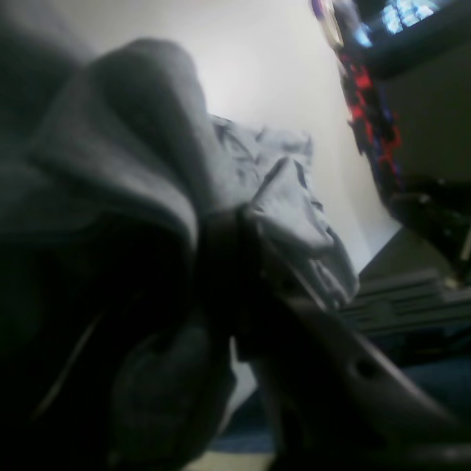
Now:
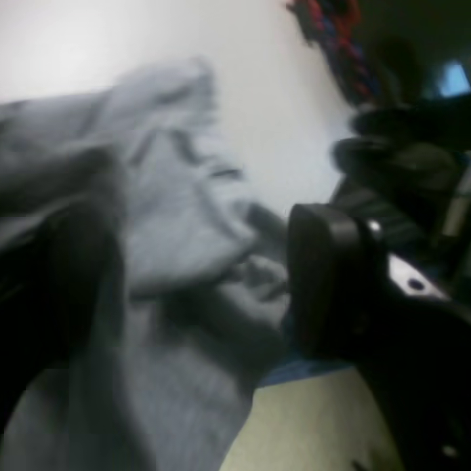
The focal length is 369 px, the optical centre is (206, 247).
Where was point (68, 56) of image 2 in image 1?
[249, 105]
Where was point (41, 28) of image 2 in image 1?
[241, 87]
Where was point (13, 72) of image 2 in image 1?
[230, 104]
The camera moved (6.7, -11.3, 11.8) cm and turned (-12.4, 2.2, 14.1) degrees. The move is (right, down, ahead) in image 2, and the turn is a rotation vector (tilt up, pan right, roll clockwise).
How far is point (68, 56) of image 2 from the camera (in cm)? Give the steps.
Match in image 1: (249, 105)
Lens distortion: small
Without the rotation = (249, 105) rotated by (12.4, -2.2, -14.1) degrees = (188, -1)
Shift in x = 188 - 68 = 120 px
Pixels from centre = 188 - 206 = -18 px
Depth = (focal length × move right - pixels from centre × move ahead) / shift = (369 × 6.7 - (-18) × 11.8) / 120 = (2472.3 - (-212.4)) / 120 = 2684.7 / 120 = 22.4 cm
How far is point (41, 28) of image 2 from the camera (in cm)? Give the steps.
Match in image 1: (241, 87)
Lens distortion: small
Without the rotation = (241, 87) rotated by (12.4, -2.2, -14.1) degrees = (175, -21)
Shift in x = 175 - 41 = 134 px
Pixels from centre = 175 - 206 = -31 px
Depth = (focal length × move right - pixels from centre × move ahead) / shift = (369 × 6.7 - (-31) × 11.8) / 134 = (2472.3 - (-365.8)) / 134 = 2838.1 / 134 = 21.2 cm
